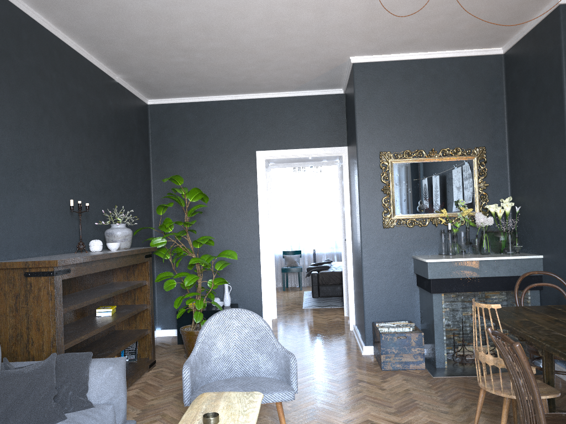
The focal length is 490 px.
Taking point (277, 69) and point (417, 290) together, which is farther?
point (277, 69)

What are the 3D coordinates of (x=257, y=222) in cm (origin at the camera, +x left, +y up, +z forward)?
(32, -4, 615)

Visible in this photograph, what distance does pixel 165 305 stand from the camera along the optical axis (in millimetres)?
6203

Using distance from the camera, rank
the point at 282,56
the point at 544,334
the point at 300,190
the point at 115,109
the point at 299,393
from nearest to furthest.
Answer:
the point at 544,334
the point at 299,393
the point at 282,56
the point at 115,109
the point at 300,190

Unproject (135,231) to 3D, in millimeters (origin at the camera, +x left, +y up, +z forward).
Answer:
(1690, -128, 5601)

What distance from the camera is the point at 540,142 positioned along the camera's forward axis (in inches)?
165

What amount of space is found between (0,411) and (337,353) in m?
3.43

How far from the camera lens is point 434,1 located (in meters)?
3.78

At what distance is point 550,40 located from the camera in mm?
3958

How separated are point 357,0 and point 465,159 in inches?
79.0

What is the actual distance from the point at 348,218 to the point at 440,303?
1950 millimetres

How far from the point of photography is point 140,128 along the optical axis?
5.91 meters

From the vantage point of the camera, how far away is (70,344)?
3219 mm

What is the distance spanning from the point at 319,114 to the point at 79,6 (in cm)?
319

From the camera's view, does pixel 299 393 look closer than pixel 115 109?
Yes

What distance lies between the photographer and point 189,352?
16.4 ft

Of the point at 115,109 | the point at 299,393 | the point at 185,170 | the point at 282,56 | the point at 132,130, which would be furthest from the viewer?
the point at 185,170

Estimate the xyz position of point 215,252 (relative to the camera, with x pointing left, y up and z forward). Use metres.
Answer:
(0.85, -0.41, 6.17)

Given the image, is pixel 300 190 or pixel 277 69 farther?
pixel 300 190

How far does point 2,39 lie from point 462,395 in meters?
4.10

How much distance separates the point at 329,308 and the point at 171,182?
323cm

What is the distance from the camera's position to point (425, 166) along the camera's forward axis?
4.90 m

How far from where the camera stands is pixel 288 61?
16.4 ft
